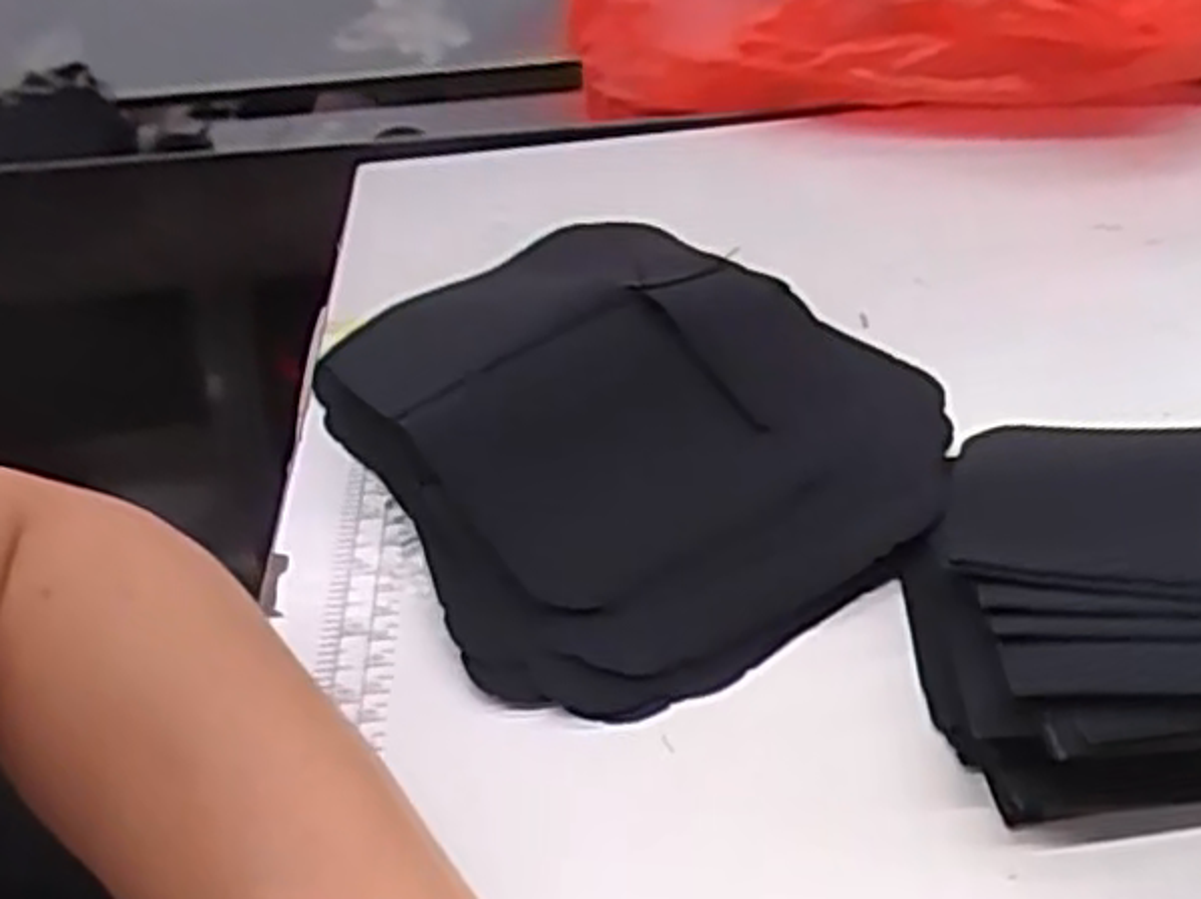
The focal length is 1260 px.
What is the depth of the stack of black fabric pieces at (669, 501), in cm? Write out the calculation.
Edges: (462, 666), (942, 389)
Real size ≈ 19.0 cm
Size in the image = √((942 - 462)² + (666 - 389)²) = 554 px
Distance from the camera = focal length × real size / size in the image = 1260 × 19.0 / 554 = 43.2 cm
